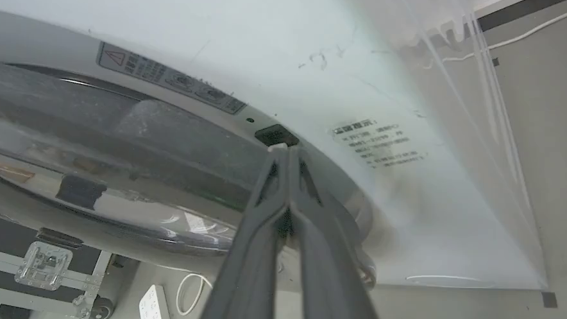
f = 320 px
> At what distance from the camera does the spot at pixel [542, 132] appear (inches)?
Roughly 21.1 inches.
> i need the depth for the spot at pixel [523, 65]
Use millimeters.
Roughly 607 millimeters.
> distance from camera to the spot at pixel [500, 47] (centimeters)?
Roughly 65.1 centimeters.
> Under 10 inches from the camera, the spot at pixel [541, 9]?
No.
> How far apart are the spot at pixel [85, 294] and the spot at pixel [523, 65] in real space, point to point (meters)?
Roughly 1.355 meters.
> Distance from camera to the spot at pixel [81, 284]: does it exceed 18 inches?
Yes.
